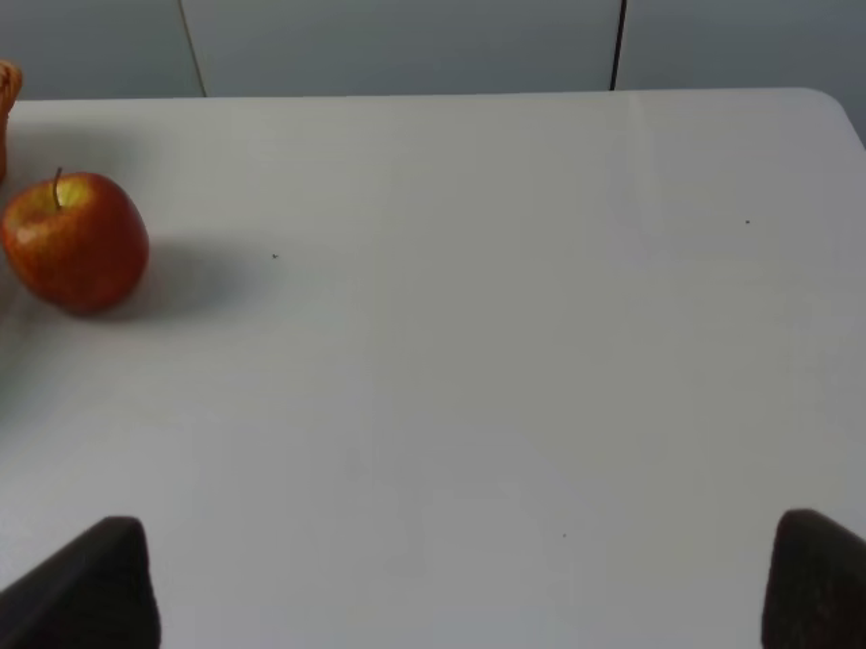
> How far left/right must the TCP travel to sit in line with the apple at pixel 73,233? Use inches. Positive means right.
-8.1
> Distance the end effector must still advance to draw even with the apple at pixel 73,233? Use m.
0.353
